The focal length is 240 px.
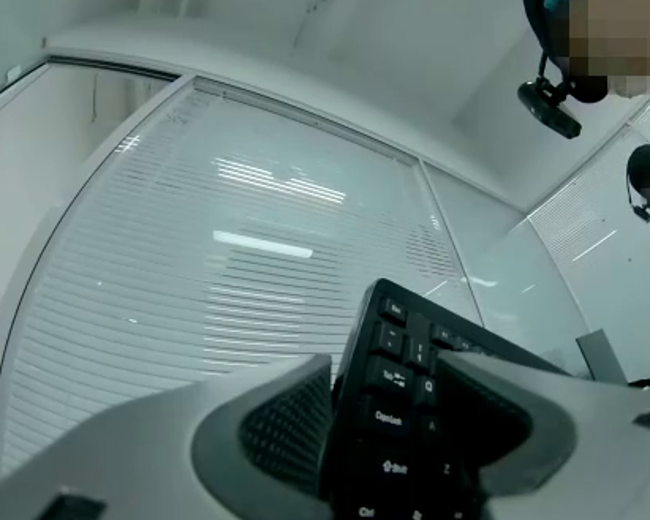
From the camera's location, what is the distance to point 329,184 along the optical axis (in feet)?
2.736

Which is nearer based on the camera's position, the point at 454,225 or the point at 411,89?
the point at 454,225

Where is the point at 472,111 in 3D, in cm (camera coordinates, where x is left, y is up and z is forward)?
(-151.4, 161.6, 194.8)

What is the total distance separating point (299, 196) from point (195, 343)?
1.636 ft

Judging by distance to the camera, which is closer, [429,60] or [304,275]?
[304,275]

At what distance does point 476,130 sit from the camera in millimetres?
1946

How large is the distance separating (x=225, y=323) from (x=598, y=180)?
2.292 meters

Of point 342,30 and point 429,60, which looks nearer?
point 342,30

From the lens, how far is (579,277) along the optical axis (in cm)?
109.3

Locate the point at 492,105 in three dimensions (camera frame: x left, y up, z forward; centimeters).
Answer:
(-164.5, 160.6, 174.7)

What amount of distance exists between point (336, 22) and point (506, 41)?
1630 mm

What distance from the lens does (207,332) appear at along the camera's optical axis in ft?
1.477

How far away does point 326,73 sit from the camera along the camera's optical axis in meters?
1.397

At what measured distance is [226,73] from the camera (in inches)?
36.70

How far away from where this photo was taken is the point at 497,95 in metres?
1.676

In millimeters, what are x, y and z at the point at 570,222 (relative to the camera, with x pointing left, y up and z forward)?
(-1808, 261, 1183)

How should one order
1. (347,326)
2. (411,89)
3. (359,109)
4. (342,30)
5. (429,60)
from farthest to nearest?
1. (411,89)
2. (429,60)
3. (342,30)
4. (359,109)
5. (347,326)

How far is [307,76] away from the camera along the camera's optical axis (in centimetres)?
124.0

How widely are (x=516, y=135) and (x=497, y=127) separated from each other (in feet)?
0.793

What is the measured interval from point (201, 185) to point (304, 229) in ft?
1.016

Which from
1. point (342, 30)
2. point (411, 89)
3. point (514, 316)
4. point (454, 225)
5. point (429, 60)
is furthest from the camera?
point (411, 89)

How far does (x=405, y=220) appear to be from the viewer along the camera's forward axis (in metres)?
0.877

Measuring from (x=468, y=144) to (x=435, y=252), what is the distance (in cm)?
172.9
